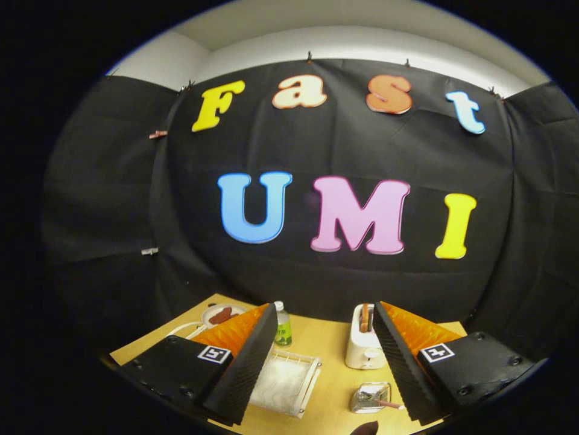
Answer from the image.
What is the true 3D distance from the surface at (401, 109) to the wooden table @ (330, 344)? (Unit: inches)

41.3 in

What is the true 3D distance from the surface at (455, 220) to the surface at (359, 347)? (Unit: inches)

25.2 in

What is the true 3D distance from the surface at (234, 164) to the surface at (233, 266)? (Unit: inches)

19.9 in

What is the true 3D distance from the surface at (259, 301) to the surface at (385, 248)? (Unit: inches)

24.4 in

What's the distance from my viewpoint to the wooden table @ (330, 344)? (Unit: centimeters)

51.6 cm

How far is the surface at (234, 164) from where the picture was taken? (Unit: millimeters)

805 mm

